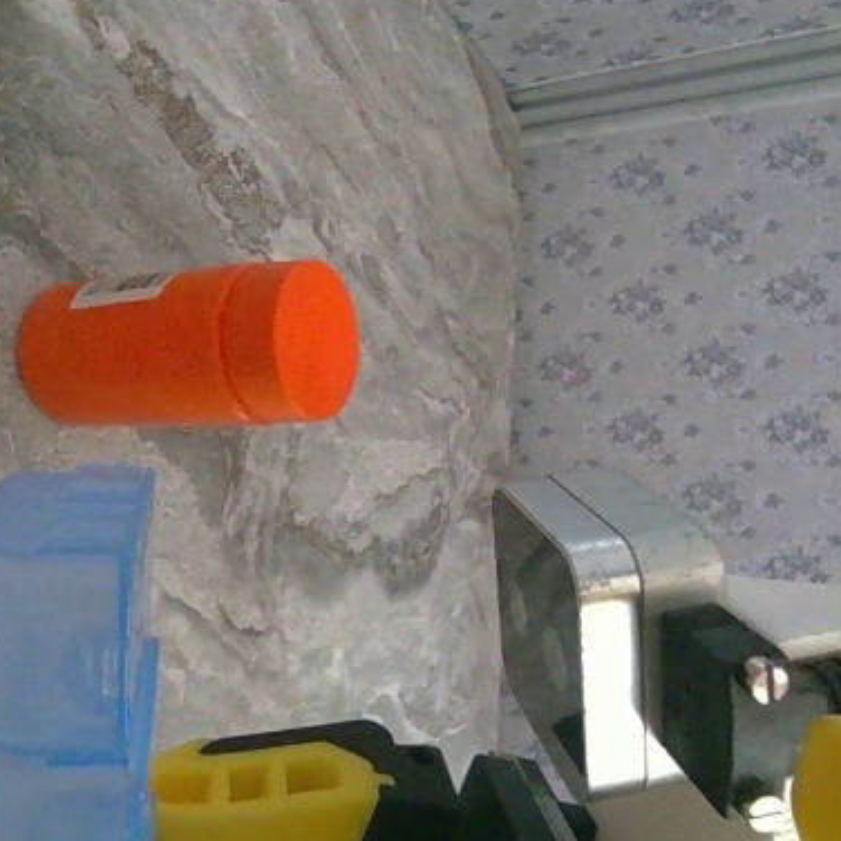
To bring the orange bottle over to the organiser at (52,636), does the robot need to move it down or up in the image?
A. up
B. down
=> B
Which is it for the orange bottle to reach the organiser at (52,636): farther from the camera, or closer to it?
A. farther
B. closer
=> B
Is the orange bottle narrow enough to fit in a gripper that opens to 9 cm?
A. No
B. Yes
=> B
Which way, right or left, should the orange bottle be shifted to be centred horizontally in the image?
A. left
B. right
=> B
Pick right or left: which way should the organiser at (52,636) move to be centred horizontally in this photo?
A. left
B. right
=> B
